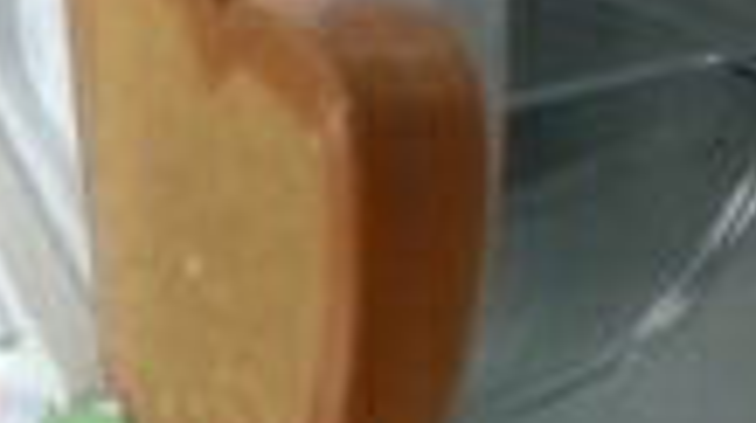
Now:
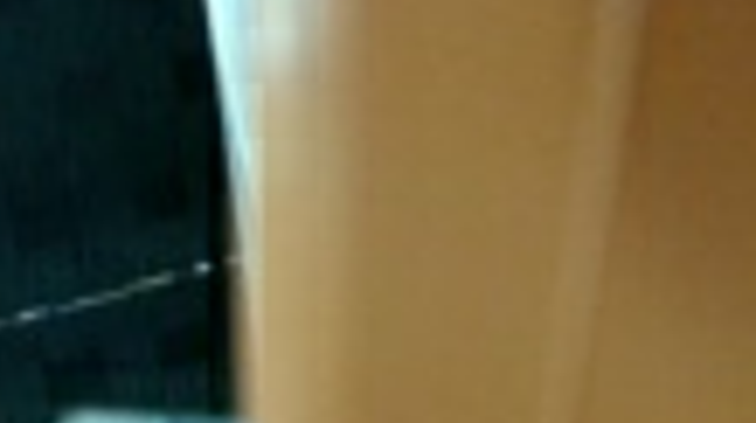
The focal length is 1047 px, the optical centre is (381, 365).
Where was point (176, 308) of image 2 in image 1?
out of view
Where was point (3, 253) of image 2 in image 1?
out of view
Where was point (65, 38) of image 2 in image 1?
out of view
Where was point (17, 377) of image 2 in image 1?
out of view
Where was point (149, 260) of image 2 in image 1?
out of view
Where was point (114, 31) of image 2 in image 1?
out of view
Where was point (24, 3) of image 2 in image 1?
out of view
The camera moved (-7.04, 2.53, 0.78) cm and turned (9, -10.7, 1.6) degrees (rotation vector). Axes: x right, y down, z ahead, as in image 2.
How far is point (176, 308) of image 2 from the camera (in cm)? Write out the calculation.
Match in image 1: out of view, so can't triangulate
Depth by eye ≈ 69.7 cm
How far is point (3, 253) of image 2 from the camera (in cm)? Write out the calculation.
Match in image 1: out of view, so can't triangulate
Depth by eye ≈ 63.0 cm
